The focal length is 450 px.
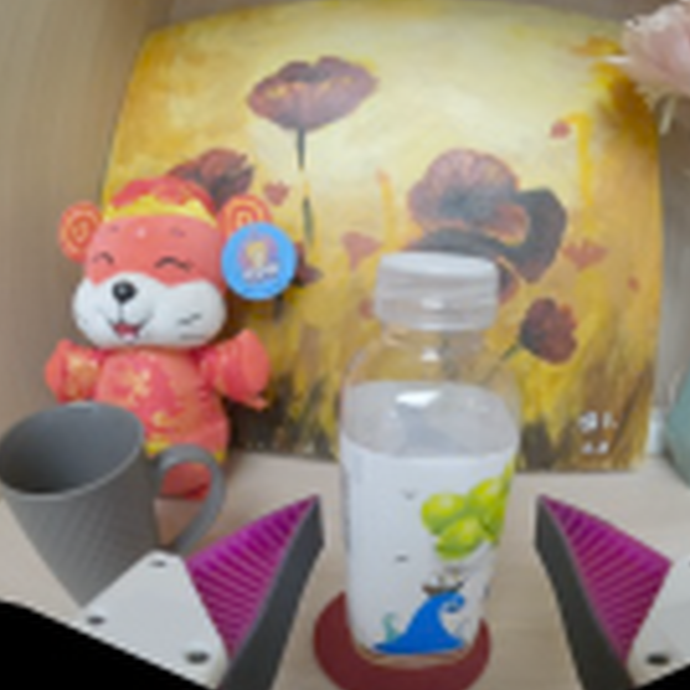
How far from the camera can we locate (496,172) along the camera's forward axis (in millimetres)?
303

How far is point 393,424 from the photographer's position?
0.136 meters

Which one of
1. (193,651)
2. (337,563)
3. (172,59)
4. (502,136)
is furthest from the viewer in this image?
(172,59)

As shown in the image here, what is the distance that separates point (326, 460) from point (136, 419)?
18.6 cm

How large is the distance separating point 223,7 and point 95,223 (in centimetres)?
28.1

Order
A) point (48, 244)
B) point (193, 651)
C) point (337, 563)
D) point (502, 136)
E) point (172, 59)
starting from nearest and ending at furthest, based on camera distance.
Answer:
point (193, 651)
point (337, 563)
point (502, 136)
point (48, 244)
point (172, 59)

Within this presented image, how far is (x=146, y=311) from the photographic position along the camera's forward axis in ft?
0.839

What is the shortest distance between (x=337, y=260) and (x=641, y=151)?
0.259m

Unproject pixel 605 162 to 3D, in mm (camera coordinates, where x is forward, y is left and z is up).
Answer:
(284, -195, 142)

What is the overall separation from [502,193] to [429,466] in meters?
0.242

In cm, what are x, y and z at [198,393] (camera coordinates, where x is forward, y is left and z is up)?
(29.2, 10.0, -3.3)

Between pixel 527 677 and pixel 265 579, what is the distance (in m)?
0.150

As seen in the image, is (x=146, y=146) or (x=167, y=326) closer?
(x=167, y=326)

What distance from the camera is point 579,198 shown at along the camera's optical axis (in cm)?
29.2

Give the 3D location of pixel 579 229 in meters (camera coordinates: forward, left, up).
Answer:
(0.295, -0.172, 0.087)

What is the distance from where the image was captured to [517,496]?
30.5cm

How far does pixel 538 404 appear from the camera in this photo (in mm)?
313

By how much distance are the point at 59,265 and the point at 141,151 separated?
5.04 inches

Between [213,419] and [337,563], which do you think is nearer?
[337,563]

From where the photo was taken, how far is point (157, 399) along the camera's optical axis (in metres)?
0.273

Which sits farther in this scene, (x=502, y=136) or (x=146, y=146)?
(x=146, y=146)

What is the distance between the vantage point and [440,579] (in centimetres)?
14.8

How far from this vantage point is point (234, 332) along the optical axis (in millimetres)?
353
